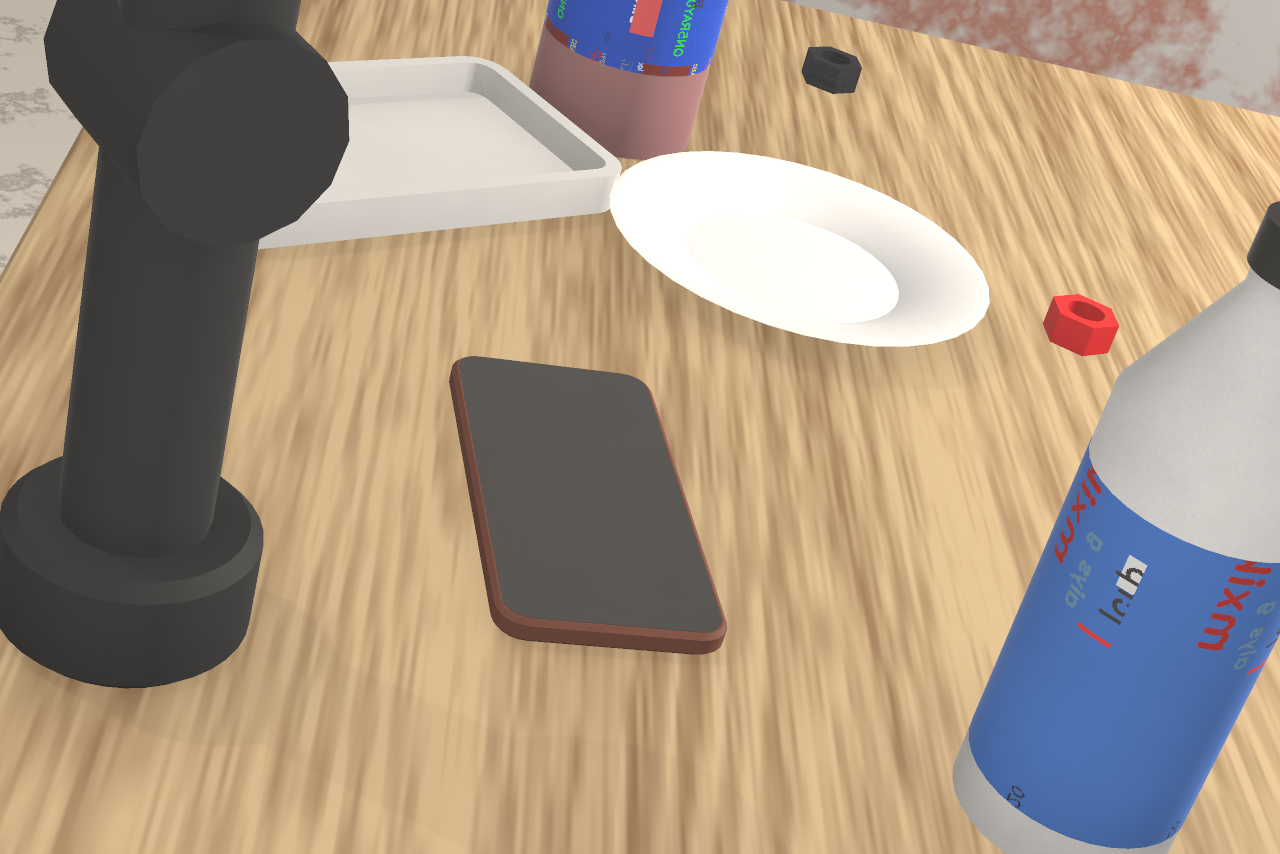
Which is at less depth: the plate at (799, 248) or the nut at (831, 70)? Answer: plate
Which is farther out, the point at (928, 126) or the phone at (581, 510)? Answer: point at (928, 126)
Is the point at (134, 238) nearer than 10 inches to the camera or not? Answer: no
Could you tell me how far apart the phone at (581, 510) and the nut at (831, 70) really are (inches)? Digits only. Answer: 17.5
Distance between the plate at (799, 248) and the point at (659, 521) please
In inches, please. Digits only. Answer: 9.4
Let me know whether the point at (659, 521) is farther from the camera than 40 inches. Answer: no
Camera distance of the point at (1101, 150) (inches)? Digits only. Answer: 41.4
